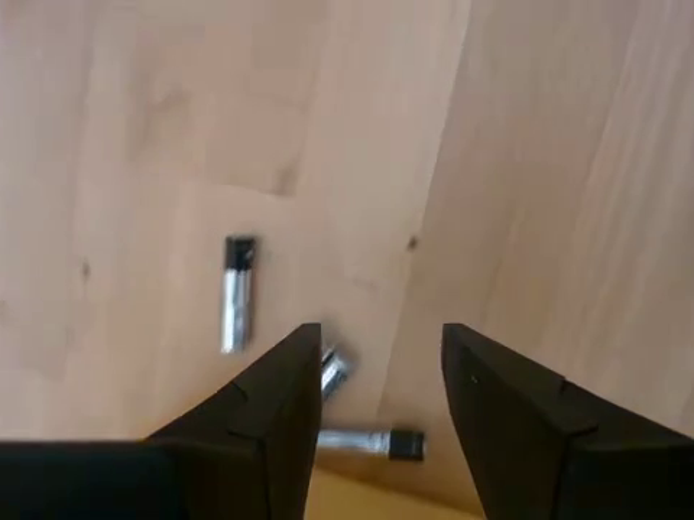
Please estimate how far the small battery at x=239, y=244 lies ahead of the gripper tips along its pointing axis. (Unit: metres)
0.073 m
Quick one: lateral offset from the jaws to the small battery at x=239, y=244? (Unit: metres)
0.052 m left
